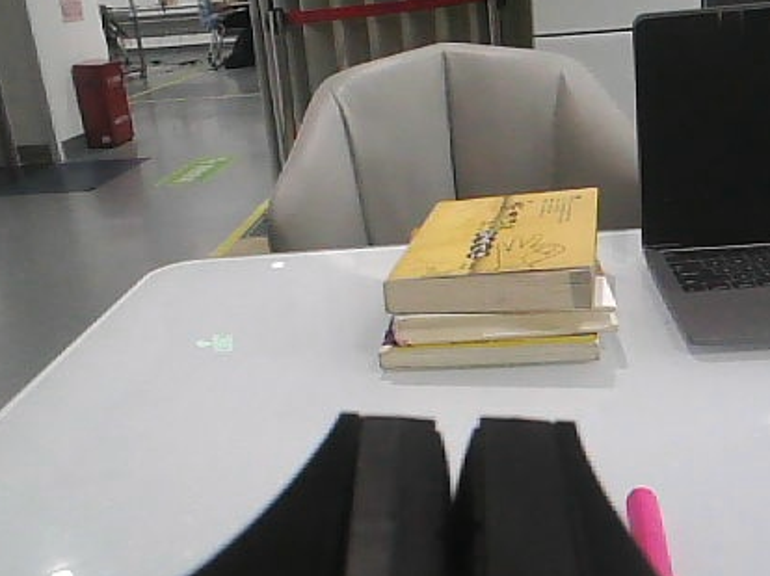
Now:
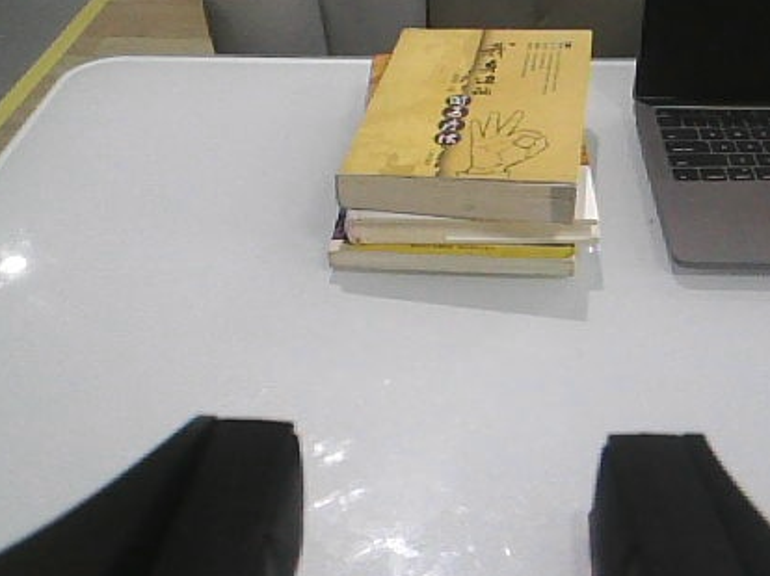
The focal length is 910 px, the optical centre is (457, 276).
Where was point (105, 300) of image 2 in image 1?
[182, 404]
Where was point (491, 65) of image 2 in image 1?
[513, 214]
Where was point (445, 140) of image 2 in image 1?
[476, 256]
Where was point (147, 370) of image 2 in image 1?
[220, 445]
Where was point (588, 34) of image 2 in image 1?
[595, 190]
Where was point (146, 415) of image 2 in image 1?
[219, 473]
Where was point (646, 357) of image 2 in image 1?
[671, 406]
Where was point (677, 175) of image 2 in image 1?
[686, 289]
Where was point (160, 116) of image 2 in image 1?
[230, 291]
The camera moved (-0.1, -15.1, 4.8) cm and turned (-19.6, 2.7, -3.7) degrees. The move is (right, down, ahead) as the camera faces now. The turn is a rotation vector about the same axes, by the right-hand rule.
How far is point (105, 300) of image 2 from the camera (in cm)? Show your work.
Same point in image 1: (182, 404)
Lens distortion: small
Without the rotation = (182, 404) rotated by (19.6, -2.7, 3.7) degrees = (132, 69)
Parallax in y = 69 − 300 = -231 px
Pixels from centre = 69 − 276 = -207 px
Depth = (focal length × move down − pixels from centre × move ahead) / parallax = (910 × (-15.1) − (-207) × 4.8) / (-231) = (-13741 − (-993.6)) / (-231) = -12747.4 / (-231) = 55.2 cm
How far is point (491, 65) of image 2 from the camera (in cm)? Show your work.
Same point in image 1: (513, 214)
Lens distortion: small
Without the rotation = (513, 214) rotated by (19.6, -2.7, 3.7) degrees = (488, -116)
Parallax in y = -116 − 65 = -181 px
Pixels from centre = -116 − 276 = -392 px
Depth = (focal length × move down − pixels from centre × move ahead) / parallax = (910 × (-15.1) − (-392) × 4.8) / (-181) = (-13741 − (-1881.6)) / (-181) = -11859.4 / (-181) = 65.5 cm
